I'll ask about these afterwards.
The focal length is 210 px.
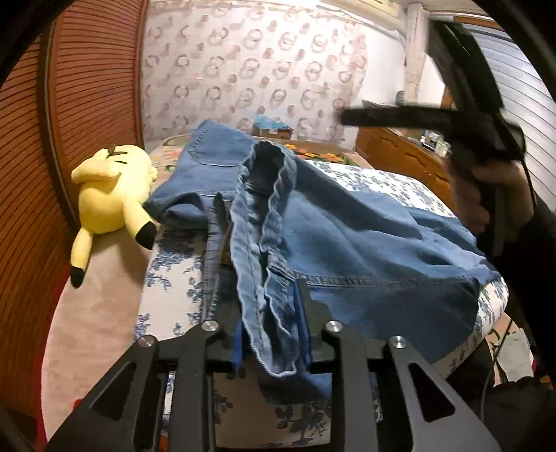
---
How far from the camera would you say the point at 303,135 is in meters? 2.03 m or so.
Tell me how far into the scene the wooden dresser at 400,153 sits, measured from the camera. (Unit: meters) Its depth is about 1.54 m.
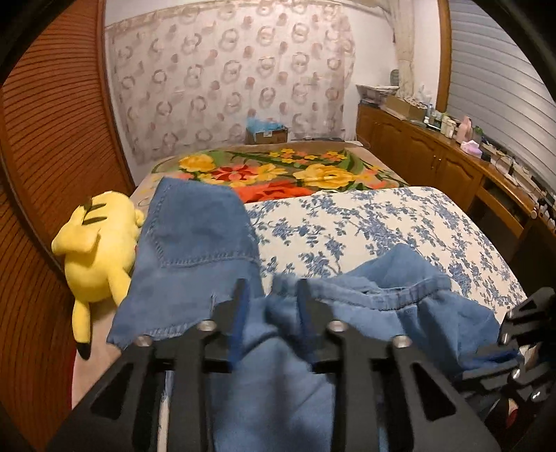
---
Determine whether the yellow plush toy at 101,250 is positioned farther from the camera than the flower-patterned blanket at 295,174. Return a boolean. false
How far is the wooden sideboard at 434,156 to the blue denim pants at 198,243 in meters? Somewhere around 1.61 m.
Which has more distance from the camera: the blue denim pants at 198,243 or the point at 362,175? I think the point at 362,175.
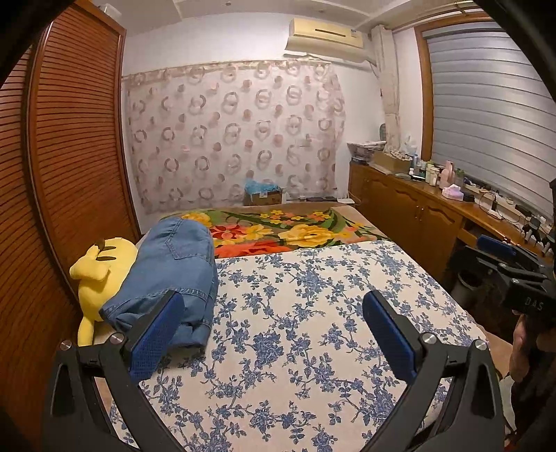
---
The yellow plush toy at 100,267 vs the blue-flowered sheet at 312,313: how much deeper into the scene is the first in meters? 0.13 m, approximately.
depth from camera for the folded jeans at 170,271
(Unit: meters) The camera is 0.34 m from the folded jeans at 170,271.
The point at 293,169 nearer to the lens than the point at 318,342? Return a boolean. false
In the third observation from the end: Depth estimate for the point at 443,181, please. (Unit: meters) I'd say 1.14 m.
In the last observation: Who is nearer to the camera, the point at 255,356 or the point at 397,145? The point at 255,356 is the nearer one.
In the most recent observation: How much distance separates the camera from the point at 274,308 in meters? Somewhere near 0.38 m.
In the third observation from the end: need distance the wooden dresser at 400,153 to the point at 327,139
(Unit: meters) Best guess: 0.81 m.
